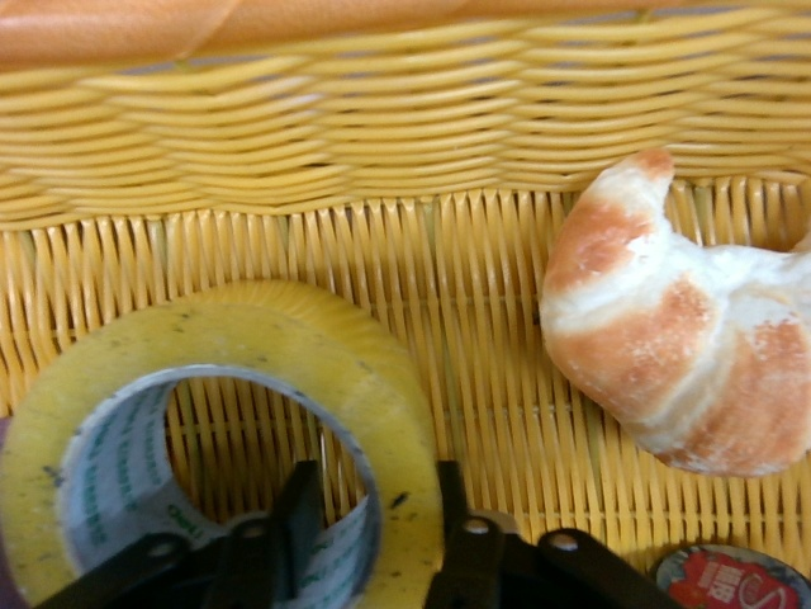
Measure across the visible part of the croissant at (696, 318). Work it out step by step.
Real span ≈ 5.8 cm
Endpoints: (628, 431), (740, 246)
Span in the image = √((740 − 628)² + (431 − 246)²) = 216 px
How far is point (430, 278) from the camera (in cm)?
16.1
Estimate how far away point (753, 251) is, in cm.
13.0
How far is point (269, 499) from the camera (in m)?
0.17
